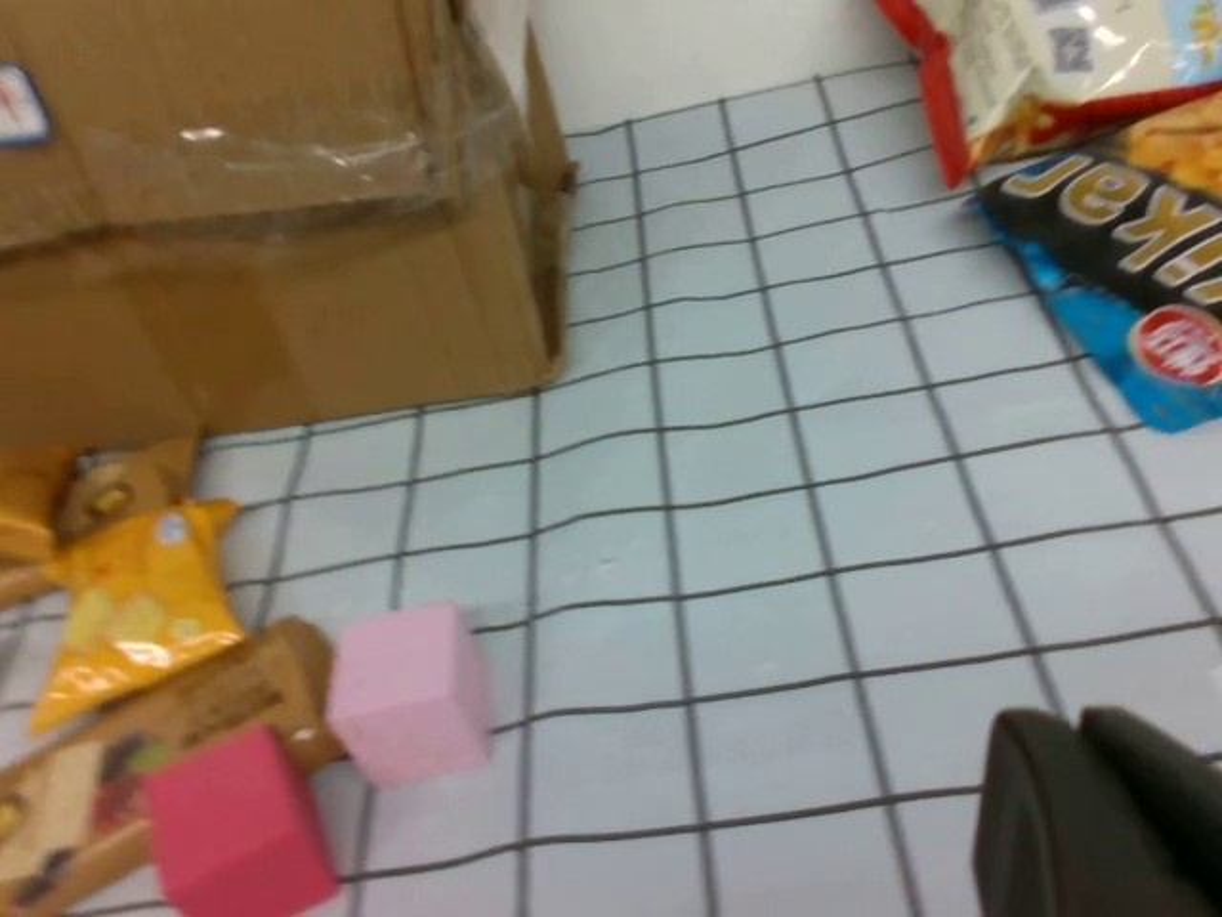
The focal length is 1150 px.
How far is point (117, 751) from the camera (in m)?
0.354
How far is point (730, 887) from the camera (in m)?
0.303
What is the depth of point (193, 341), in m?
0.444
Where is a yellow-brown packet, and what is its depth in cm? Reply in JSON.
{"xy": [62, 851], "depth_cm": 33.4}
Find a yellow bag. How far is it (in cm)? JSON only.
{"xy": [149, 612], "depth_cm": 38.3}
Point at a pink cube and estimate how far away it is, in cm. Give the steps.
Position in the image: (409, 705)
Edges: (388, 613), (425, 777)
Span in pixels = √((425 − 388)² + (777 − 613)²) = 168 px
True span ≈ 4.9 cm
Distance = focal length × true span / span in pixels = 1150 × 4.9 / 168 = 33.5 cm
